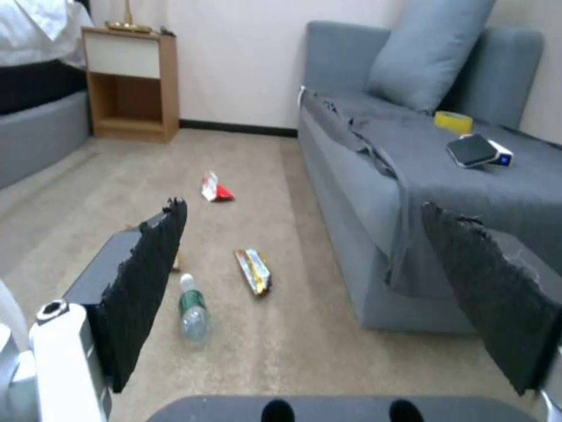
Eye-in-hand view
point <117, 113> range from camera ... 180 cm.
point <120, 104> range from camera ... 184 cm.
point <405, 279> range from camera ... 55 cm.
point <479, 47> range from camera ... 117 cm.
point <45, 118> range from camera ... 122 cm.
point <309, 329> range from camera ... 69 cm.
